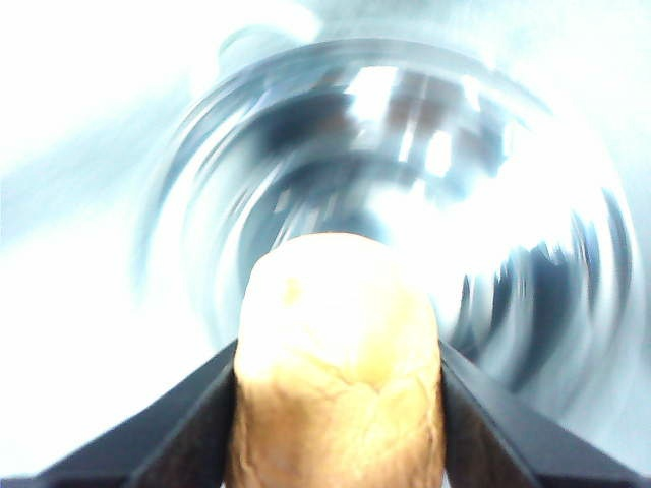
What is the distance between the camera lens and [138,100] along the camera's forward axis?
0.39m

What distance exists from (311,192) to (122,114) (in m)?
0.19

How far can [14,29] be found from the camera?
1.341 feet

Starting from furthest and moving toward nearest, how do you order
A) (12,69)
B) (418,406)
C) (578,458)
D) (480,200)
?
(12,69) > (480,200) > (418,406) > (578,458)

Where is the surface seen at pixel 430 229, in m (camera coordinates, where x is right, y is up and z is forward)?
(0.064, 0.009, 0.306)

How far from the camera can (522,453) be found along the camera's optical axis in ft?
0.24

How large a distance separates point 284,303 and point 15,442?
1.163ft

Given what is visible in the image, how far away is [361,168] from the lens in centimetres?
31.0

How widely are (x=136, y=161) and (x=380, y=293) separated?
0.34m

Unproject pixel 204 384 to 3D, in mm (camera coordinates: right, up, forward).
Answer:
(-27, -29, 95)

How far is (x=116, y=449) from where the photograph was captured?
7.3cm

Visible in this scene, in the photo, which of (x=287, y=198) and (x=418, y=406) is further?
(x=287, y=198)

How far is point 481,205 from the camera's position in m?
0.29

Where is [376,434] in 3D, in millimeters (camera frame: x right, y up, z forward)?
(8, -38, 90)

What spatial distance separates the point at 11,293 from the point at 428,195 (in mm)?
328

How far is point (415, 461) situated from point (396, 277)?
0.126 feet

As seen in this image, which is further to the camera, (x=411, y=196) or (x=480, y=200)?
(x=411, y=196)

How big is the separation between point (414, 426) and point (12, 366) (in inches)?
14.65

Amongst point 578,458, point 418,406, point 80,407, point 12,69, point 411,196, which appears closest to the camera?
point 578,458

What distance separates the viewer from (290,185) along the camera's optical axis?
312 millimetres

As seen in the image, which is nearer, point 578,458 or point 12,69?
point 578,458

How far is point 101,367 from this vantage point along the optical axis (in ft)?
1.14

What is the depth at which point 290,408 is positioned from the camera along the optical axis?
93mm
